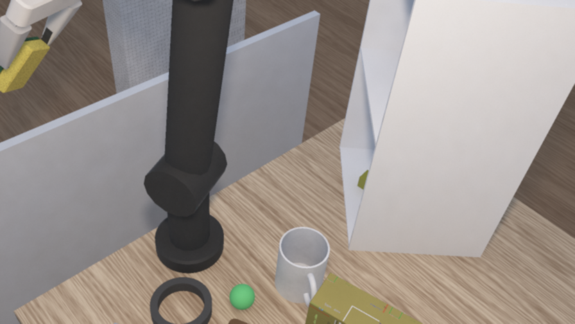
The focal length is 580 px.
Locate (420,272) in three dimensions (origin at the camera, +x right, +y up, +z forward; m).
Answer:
(0.244, -0.203, 1.067)

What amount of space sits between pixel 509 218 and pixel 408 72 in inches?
20.84

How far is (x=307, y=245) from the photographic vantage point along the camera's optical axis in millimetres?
1014

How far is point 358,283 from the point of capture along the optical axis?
40.86 inches

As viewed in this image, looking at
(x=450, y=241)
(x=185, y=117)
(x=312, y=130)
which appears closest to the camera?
(x=185, y=117)

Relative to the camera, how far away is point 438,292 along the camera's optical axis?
103.9 centimetres

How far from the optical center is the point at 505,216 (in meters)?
1.19

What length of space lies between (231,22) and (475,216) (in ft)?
5.24

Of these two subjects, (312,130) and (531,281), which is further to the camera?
(312,130)

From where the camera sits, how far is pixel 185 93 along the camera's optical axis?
759 millimetres

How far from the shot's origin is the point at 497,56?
0.78 meters

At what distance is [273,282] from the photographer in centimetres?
102.4

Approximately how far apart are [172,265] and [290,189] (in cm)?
29.8

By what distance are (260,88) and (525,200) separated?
1.20 metres

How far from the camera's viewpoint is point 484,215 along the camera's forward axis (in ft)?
3.34

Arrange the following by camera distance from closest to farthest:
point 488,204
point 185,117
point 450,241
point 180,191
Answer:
point 185,117
point 180,191
point 488,204
point 450,241

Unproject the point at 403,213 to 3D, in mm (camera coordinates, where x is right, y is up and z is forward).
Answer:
(203, -89, 1013)

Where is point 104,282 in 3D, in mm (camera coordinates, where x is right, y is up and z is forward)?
(-314, -206, 994)

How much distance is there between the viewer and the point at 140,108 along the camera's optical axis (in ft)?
3.92

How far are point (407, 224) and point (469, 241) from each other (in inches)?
5.15

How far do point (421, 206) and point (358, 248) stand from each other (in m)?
0.15

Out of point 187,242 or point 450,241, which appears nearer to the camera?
point 187,242
